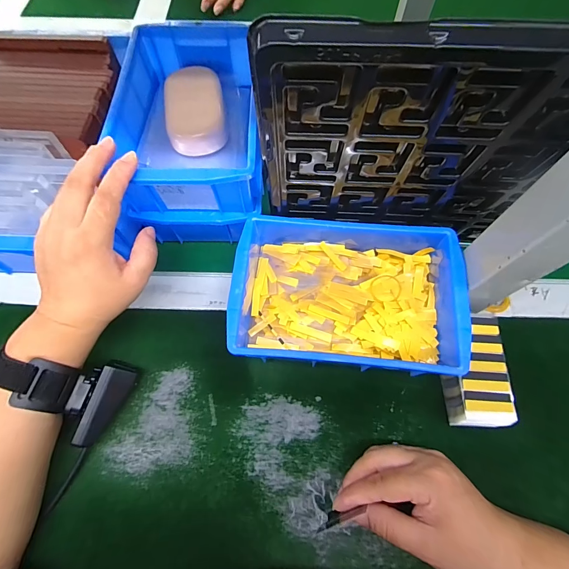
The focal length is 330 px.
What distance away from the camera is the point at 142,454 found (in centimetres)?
29.4

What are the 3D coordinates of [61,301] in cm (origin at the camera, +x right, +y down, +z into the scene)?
(-16.9, 1.3, 25.1)

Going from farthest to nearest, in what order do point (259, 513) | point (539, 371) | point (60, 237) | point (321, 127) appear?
point (539, 371) → point (259, 513) → point (60, 237) → point (321, 127)

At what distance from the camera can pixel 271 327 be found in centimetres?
30.5

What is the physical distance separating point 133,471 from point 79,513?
0.166 ft

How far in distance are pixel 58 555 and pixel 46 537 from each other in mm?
18

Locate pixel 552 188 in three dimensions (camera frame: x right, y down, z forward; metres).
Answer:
(0.163, -0.058, 0.198)

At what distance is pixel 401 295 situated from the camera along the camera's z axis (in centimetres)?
31.5

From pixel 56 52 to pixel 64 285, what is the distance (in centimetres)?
32.9

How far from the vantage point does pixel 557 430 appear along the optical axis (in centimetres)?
29.2

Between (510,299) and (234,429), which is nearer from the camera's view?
(234,429)

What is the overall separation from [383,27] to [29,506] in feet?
1.265

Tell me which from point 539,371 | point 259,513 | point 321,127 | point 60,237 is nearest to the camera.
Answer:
point 321,127

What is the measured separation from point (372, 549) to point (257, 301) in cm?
22.8

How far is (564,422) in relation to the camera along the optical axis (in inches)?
11.55

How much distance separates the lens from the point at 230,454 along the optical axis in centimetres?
29.2

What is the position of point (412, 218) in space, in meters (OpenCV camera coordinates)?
(0.125, -0.064, 0.318)

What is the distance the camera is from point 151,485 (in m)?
0.284

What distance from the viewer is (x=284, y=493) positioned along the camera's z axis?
0.280 meters

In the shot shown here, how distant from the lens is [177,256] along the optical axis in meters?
0.387

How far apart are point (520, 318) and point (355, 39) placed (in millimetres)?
321

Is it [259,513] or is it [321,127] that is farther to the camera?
[259,513]

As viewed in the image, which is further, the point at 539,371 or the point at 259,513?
the point at 539,371
